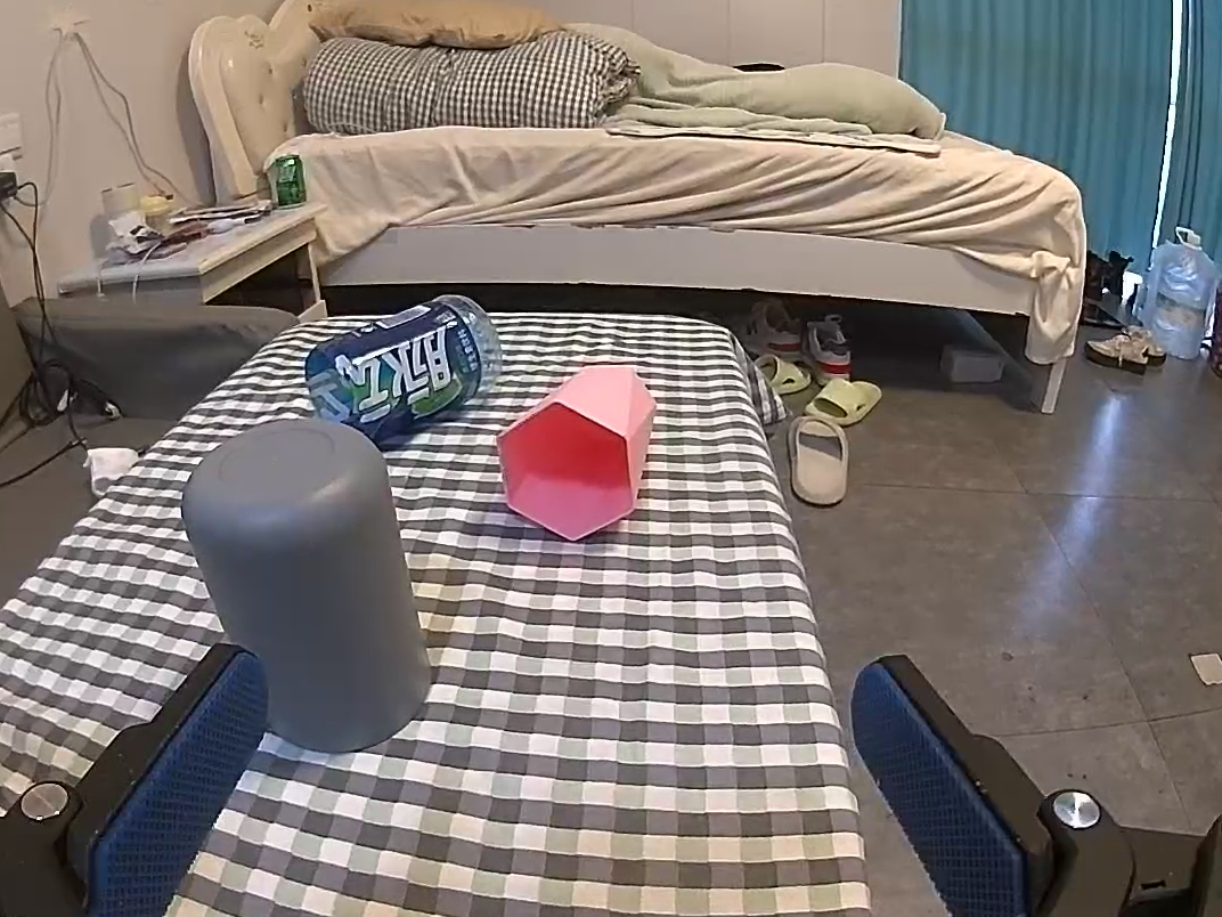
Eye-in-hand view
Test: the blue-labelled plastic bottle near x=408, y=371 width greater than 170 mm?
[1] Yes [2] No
2

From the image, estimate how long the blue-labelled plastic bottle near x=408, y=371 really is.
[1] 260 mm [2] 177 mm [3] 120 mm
3

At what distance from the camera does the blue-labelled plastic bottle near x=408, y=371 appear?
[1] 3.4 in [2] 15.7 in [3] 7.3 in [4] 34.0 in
2

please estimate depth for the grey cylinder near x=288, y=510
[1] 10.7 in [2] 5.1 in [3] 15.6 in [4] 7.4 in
4

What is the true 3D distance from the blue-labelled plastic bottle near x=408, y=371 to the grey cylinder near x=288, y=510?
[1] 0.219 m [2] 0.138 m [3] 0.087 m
1

